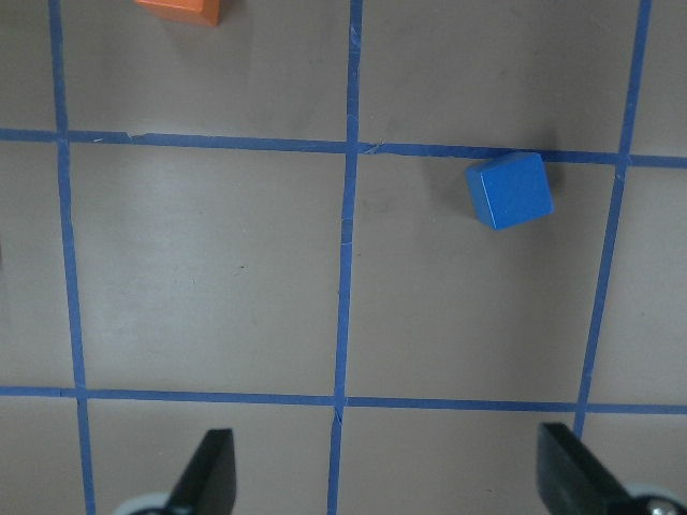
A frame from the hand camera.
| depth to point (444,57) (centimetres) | 41.5 |
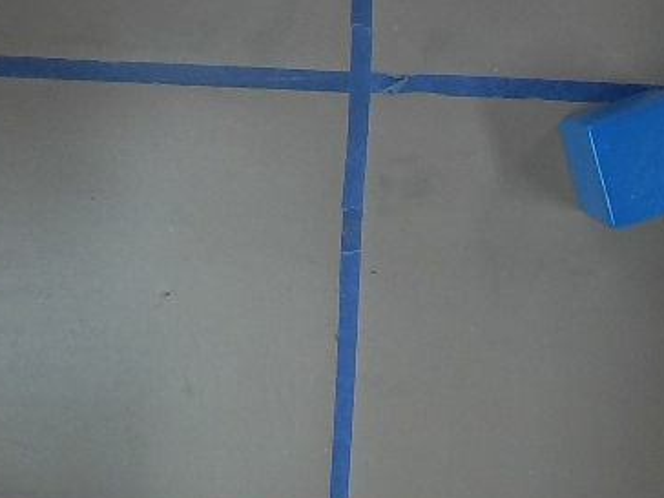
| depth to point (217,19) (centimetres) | 41.1 |
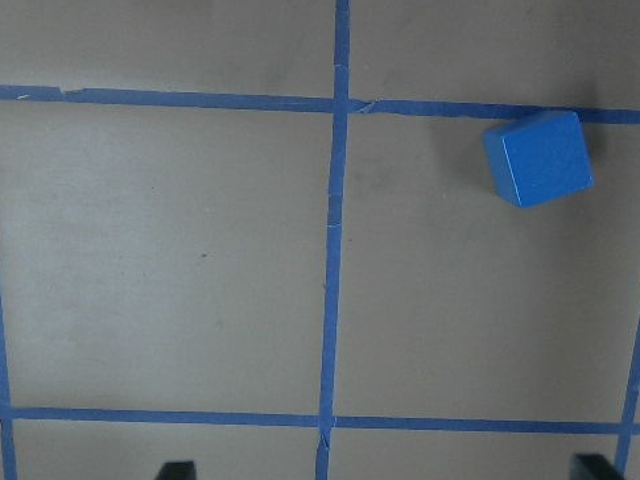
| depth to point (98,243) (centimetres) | 44.6 |
